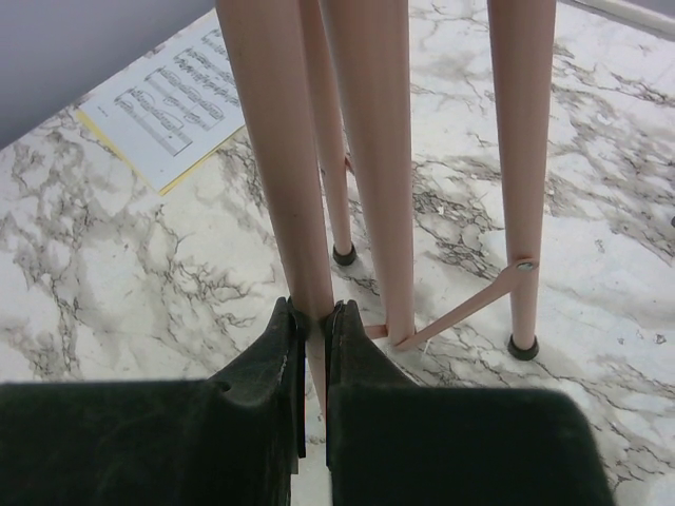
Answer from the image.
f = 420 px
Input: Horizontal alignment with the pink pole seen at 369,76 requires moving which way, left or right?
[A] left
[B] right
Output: B
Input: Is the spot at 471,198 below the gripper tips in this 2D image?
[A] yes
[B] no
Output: B
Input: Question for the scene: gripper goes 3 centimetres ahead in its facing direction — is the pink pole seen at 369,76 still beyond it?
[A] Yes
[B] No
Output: B
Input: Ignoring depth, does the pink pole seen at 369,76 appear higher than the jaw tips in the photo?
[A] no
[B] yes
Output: B
